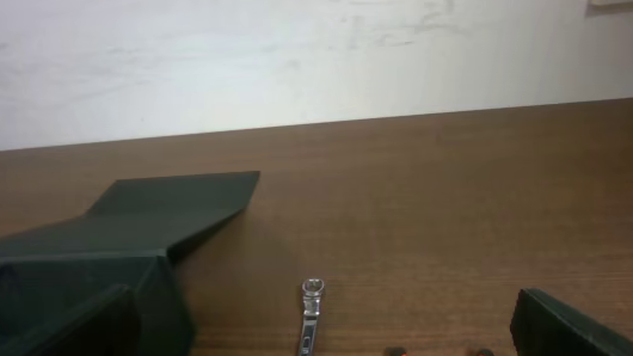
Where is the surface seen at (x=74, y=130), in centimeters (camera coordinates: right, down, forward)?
(-42.3, -8.3, 68.1)

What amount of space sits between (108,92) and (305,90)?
0.33 metres

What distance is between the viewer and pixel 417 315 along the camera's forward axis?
29.0 cm

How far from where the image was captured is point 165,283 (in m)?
0.27

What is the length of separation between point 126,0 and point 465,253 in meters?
0.57

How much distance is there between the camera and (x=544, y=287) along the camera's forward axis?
0.30 meters

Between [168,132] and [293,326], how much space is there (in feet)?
1.59

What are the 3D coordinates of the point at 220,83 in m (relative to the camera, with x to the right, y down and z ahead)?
(-0.154, -0.153, 0.620)

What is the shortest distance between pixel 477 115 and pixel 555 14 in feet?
0.57

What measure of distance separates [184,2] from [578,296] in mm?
589

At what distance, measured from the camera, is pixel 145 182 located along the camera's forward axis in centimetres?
53.9

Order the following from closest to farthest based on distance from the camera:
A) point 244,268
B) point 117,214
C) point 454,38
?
point 244,268 → point 117,214 → point 454,38

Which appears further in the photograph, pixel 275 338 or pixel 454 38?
pixel 454 38

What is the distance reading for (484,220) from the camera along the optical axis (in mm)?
373

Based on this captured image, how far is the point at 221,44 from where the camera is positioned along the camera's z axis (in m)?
0.59

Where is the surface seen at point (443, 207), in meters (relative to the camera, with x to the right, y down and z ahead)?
(0.132, 0.030, 0.400)

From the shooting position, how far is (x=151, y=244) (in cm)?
28.2

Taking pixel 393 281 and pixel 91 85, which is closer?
pixel 393 281

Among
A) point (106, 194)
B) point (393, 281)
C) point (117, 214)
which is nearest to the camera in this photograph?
point (393, 281)

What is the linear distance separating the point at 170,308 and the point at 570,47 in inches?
24.70

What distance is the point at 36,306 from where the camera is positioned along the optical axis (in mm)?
292

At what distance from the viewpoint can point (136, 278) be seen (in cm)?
26.8

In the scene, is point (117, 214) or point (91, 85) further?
point (91, 85)
